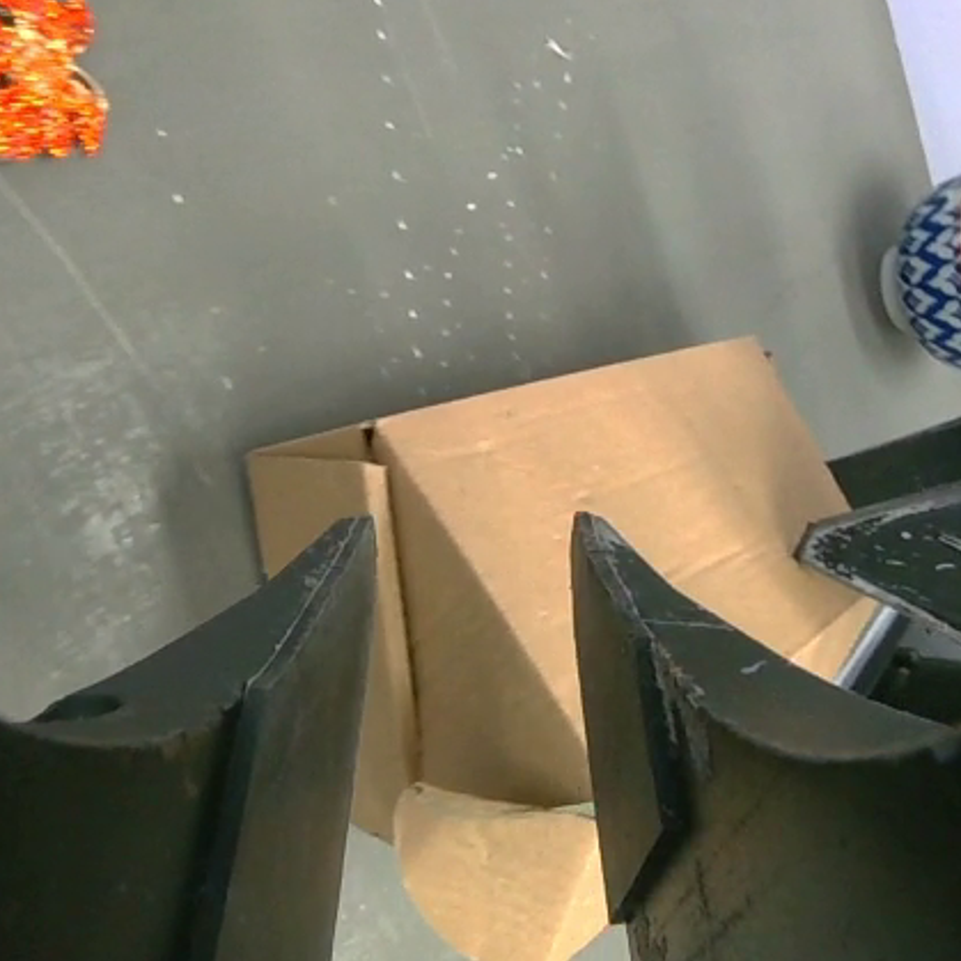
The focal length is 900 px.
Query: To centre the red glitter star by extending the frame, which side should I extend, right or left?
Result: Left
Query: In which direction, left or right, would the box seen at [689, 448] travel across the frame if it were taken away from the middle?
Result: Right
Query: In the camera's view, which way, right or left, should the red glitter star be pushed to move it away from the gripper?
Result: Left
